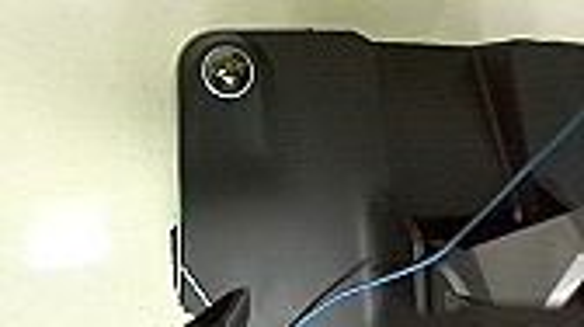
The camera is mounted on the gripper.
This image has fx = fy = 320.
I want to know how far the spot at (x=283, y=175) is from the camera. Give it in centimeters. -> Its depth is about 32.7 centimeters.
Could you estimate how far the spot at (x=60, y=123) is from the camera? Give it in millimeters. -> I'd say 560 millimeters.
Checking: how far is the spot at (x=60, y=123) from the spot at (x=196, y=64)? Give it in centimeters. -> About 39.3 centimeters, straight-line.
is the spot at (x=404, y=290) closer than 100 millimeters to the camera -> no
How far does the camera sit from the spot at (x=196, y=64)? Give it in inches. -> Its depth is about 12.7 inches.
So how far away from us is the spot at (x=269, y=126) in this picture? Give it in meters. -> Close to 0.332 meters.
